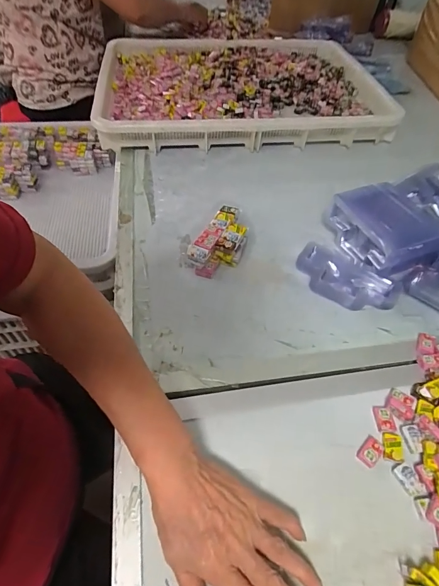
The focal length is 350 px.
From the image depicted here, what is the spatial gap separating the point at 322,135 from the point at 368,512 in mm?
664

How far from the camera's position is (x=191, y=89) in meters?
0.820

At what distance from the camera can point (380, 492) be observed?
0.335 m

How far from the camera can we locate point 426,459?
345 millimetres

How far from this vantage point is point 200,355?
42.5 centimetres

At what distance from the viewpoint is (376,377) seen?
0.412 m

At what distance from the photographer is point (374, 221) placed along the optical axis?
0.490m

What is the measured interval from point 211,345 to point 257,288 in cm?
11.4

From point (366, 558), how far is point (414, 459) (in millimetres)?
105

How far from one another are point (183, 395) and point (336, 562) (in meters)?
0.204

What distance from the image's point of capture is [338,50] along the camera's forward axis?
0.925 m

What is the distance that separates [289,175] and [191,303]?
0.358 metres

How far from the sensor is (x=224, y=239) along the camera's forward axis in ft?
1.591

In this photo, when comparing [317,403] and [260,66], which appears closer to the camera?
[317,403]

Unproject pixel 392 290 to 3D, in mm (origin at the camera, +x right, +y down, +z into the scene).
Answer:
(235, -3, 477)

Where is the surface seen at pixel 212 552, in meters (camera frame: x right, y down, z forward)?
(-0.006, 0.203, 0.276)

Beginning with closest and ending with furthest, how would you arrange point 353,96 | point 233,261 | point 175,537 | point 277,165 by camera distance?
point 175,537, point 233,261, point 277,165, point 353,96

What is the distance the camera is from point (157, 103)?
0.752 metres

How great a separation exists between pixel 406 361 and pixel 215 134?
521 mm

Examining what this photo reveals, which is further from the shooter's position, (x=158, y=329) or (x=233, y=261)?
(x=233, y=261)

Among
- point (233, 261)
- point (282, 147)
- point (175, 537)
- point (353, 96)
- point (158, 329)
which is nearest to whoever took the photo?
point (175, 537)

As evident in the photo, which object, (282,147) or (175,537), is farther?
(282,147)

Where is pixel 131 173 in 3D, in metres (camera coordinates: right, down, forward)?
(-0.169, -0.228, 0.672)
